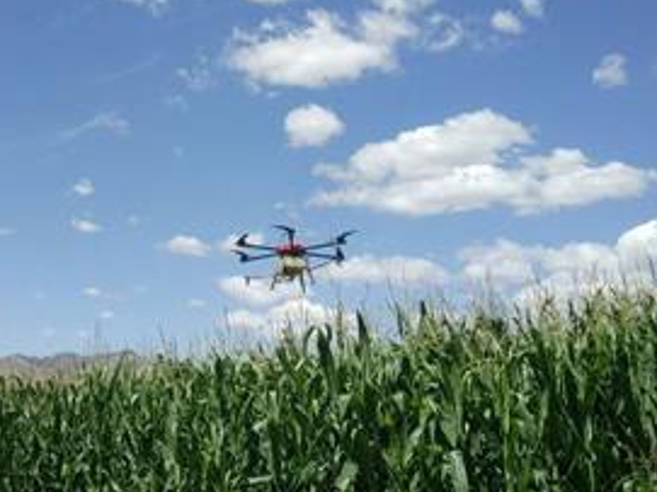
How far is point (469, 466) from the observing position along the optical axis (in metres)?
9.81

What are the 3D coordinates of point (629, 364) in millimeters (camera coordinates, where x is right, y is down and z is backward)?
(2398, 942, -9641)

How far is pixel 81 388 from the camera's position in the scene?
13581 millimetres

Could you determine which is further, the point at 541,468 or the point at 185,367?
the point at 185,367

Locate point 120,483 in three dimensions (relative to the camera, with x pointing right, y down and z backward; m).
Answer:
(-2.20, 2.49, -12.08)

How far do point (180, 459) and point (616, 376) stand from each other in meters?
4.26

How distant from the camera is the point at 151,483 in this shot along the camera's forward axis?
37.7 feet

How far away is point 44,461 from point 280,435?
3734 millimetres

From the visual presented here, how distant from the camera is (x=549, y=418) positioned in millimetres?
9544

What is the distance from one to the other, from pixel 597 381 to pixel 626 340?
0.58 metres

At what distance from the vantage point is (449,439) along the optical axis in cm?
972

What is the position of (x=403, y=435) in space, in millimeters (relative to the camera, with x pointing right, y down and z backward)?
(621, 1602, -10043)

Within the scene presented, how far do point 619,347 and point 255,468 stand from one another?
135 inches

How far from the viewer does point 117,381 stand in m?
13.3

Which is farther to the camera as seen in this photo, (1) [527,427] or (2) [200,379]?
(2) [200,379]

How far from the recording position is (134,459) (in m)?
11.9

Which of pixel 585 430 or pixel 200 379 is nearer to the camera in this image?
pixel 585 430

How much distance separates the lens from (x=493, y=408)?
9976mm

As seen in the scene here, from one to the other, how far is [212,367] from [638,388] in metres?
4.81

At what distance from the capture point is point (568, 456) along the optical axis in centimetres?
944

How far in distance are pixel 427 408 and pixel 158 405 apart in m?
3.64
